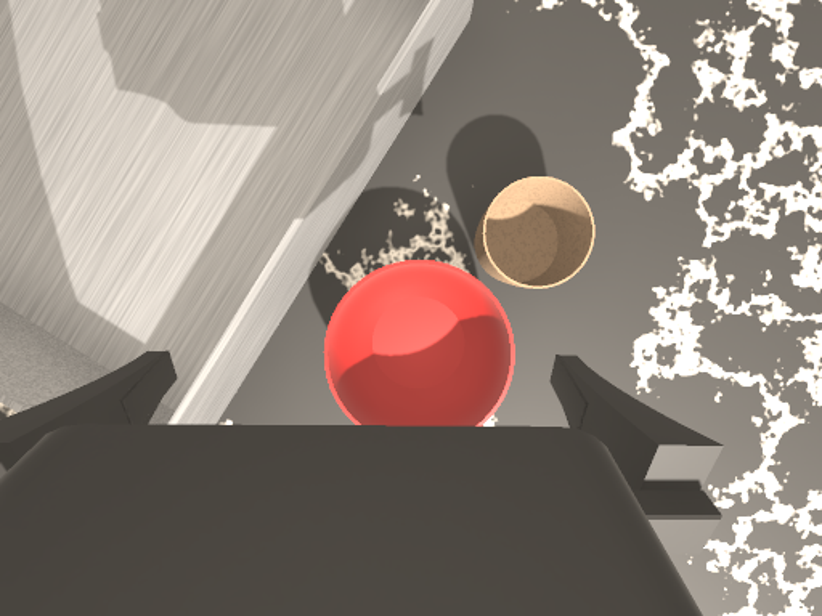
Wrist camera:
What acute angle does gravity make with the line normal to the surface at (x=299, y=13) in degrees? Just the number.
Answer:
0
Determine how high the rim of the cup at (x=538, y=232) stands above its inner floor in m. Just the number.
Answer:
0.040
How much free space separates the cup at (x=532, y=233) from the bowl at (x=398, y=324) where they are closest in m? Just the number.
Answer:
0.009
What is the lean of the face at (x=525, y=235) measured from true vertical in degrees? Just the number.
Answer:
90
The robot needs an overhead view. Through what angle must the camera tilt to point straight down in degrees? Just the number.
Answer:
3
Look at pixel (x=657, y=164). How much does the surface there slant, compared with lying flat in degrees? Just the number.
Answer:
0
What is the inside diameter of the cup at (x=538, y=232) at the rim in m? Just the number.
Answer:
0.051
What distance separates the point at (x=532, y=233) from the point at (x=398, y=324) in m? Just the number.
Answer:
0.093
